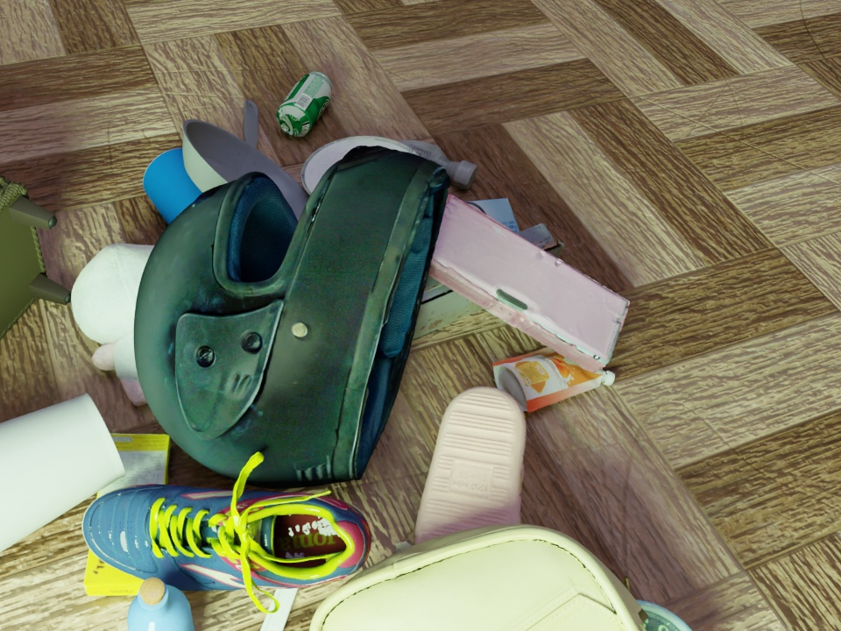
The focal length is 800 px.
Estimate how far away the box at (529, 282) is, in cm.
85.0
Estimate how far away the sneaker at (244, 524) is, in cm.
63.9
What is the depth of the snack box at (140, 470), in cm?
73.0
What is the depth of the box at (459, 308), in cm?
90.6
